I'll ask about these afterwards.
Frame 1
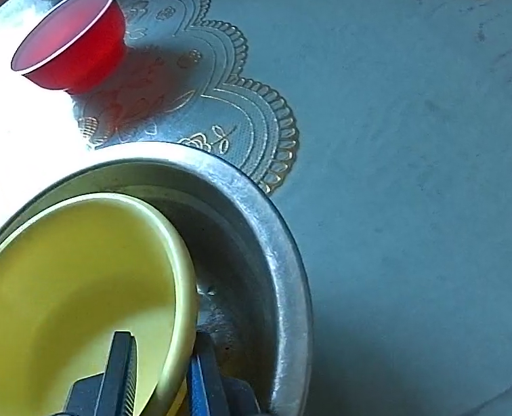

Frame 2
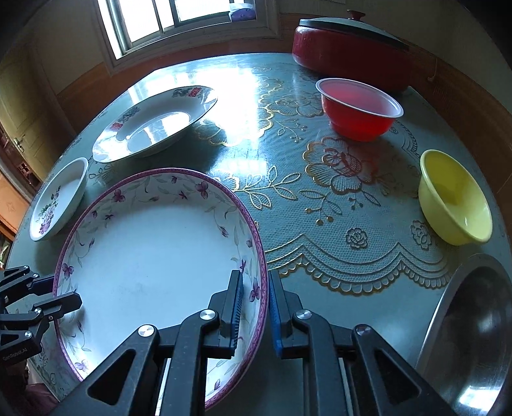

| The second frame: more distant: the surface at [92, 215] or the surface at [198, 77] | the surface at [198, 77] |
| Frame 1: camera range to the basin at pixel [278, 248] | 12 cm |
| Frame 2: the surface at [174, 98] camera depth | 29 cm |
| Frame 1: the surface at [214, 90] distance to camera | 27 cm |
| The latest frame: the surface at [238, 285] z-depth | 10 cm |
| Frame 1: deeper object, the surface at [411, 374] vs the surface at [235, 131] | the surface at [235, 131] |
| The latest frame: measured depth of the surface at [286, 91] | 32 cm |
